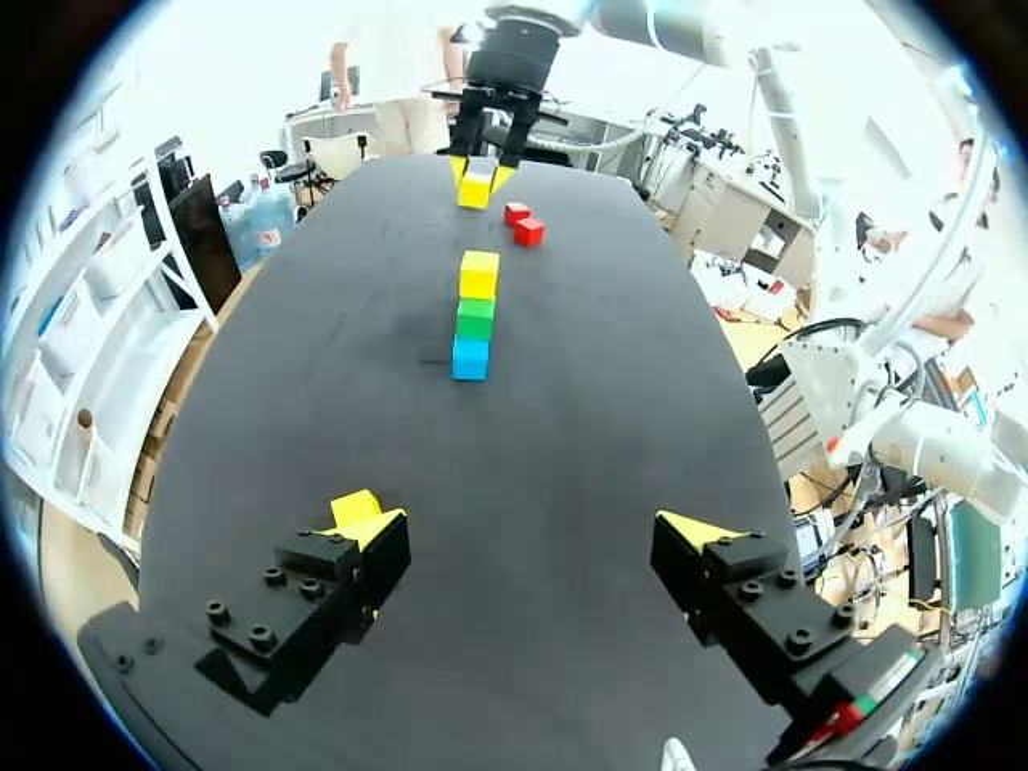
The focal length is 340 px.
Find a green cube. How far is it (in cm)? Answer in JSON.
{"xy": [476, 314], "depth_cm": 27.7}
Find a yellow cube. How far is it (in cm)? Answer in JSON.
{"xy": [479, 265], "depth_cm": 26.9}
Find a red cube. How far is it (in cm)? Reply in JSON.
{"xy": [530, 232], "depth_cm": 43.9}
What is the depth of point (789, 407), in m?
0.55
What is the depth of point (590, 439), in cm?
29.7
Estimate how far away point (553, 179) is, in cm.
65.3
